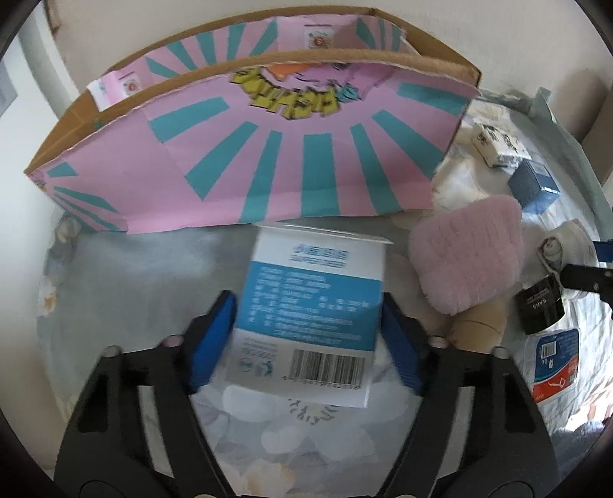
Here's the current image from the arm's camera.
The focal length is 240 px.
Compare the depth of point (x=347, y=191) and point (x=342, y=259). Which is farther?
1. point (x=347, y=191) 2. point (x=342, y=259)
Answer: 1.
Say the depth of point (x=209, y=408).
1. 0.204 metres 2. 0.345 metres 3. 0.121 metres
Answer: 3.
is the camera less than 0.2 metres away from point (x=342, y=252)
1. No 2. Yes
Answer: 2.
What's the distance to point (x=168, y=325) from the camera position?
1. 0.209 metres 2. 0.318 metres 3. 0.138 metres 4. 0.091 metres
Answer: 3.
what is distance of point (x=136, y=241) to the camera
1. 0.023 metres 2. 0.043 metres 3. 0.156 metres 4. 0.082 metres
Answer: 3.
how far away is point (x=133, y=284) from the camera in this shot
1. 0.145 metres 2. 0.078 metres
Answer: 1.
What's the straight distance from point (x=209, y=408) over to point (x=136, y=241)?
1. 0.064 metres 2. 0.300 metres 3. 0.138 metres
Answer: 3.
